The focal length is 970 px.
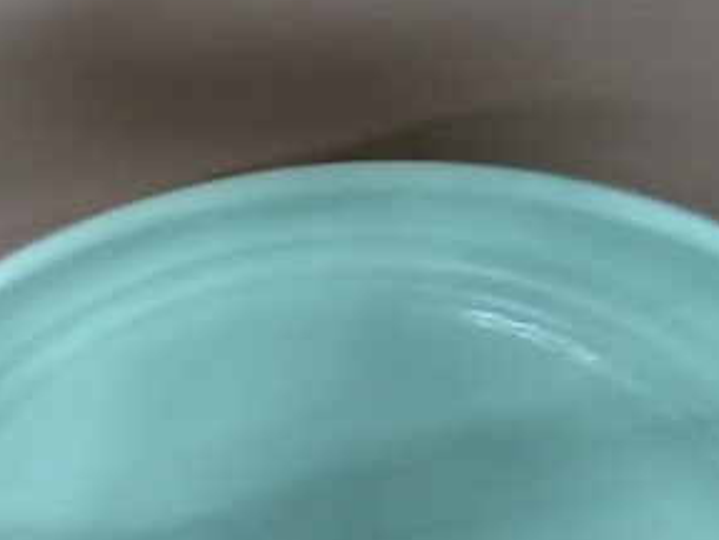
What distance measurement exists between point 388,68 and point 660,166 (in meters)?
0.041

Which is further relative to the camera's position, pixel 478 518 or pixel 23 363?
pixel 478 518

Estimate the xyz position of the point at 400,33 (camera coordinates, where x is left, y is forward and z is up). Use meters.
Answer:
(-0.005, 0.136, 0.032)

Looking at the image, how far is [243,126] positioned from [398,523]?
0.216 ft

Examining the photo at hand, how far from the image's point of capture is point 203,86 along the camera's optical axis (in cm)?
13.5

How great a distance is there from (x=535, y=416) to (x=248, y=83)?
0.211 ft

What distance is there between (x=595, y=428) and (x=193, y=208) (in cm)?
7.3

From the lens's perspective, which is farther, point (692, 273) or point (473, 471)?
point (473, 471)

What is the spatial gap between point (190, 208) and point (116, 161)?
29 millimetres

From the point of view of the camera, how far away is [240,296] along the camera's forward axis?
5.28 inches

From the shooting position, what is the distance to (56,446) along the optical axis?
5.55 inches

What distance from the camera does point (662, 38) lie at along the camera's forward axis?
0.141 meters

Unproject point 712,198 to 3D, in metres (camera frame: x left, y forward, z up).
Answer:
(-0.050, 0.148, 0.010)

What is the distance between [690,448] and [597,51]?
6.0cm

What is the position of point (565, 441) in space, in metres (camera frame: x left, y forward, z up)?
(-0.030, 0.151, -0.026)

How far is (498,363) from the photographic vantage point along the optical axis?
0.475 ft

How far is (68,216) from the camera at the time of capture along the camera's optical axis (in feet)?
0.451

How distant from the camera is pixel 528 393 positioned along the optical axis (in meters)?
0.147

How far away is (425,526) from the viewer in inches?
6.04

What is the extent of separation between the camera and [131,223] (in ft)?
0.368
